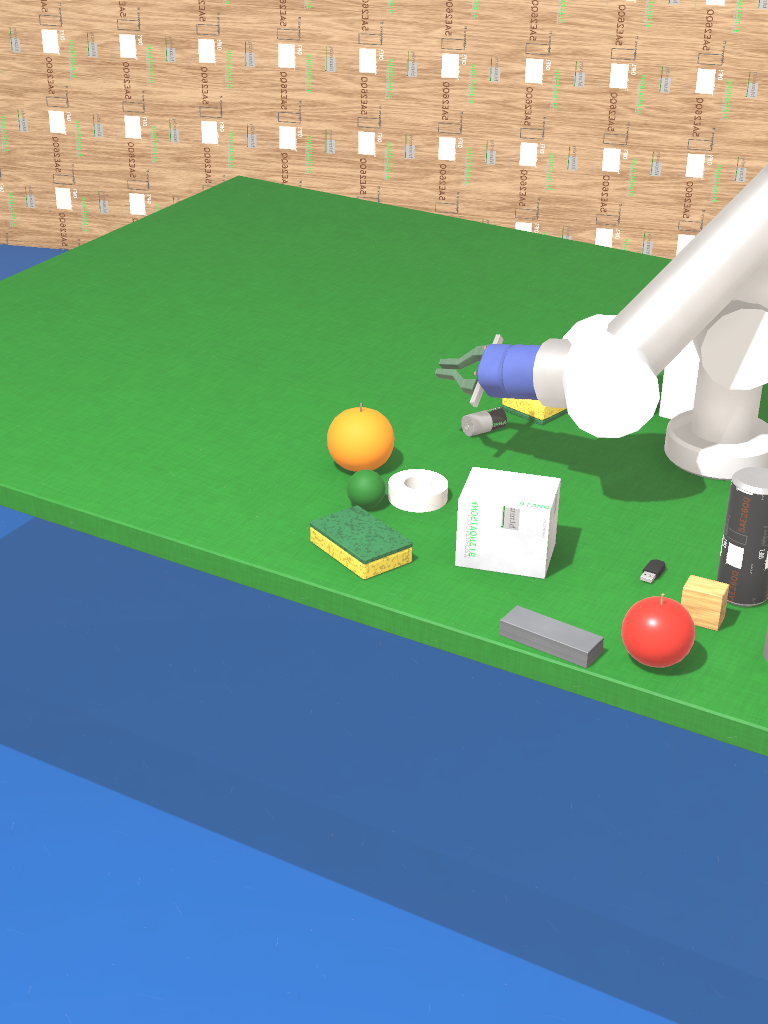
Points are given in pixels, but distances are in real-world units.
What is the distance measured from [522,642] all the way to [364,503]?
29.1 centimetres

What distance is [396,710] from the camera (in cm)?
252.3

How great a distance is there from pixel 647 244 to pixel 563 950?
8.168 feet

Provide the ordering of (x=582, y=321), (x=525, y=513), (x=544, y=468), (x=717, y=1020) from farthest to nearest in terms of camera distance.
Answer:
(x=717, y=1020)
(x=544, y=468)
(x=582, y=321)
(x=525, y=513)

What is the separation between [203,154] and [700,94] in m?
1.345

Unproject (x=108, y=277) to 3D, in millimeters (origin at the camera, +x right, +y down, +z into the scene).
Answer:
(-413, -352, 2297)

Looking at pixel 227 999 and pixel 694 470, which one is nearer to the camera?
pixel 694 470

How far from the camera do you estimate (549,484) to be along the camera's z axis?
1579 mm

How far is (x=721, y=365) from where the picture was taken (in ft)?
5.590

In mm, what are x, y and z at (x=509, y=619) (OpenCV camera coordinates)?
(120, 103, 1468)

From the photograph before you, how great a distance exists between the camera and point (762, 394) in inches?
77.78

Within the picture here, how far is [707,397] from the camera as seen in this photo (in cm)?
175.5

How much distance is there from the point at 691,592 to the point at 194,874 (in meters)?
0.996

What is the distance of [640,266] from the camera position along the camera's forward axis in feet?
7.826

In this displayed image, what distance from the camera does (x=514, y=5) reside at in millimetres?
3888

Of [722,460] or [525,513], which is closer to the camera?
[525,513]

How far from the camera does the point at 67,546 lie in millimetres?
2963
